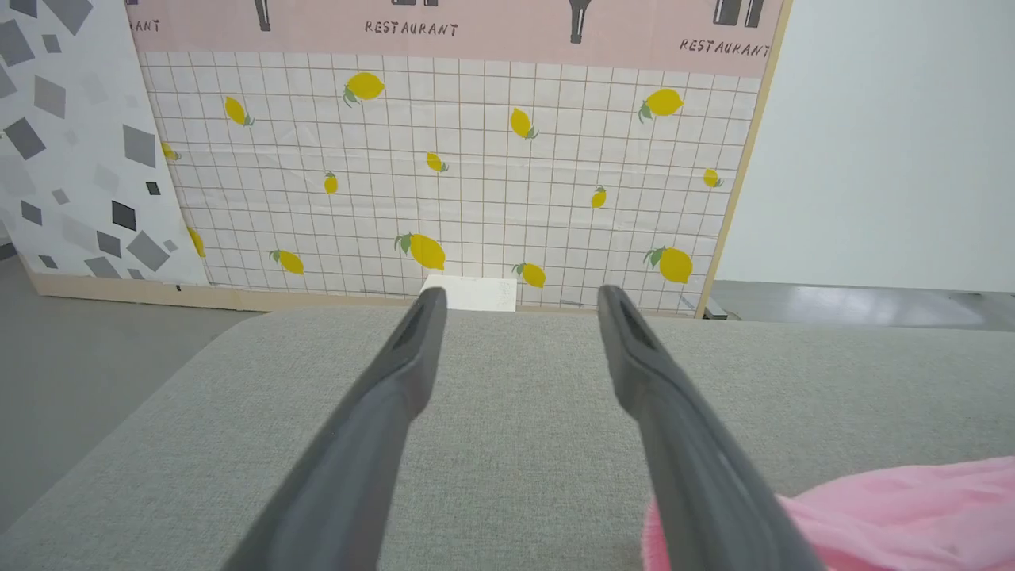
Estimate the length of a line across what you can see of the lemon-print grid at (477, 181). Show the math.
True span ≈ 123.3 cm
Opposite edges: (171, 164), (728, 195)
Span in pixels = √((728 − 171)² + (195 − 164)²) = 558 px
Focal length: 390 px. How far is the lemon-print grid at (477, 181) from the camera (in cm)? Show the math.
Distance = focal length × true span ÷ span in pixels = 390 × 123.3 ÷ 558 = 86.2 cm
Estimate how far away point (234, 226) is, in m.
0.908
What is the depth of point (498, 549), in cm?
20.0
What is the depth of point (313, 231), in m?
0.907
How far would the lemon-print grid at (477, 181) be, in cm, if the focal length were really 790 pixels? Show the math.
Distance = focal length × true span ÷ span in pixels = 790 × 123.3 ÷ 558 = 174.6 cm
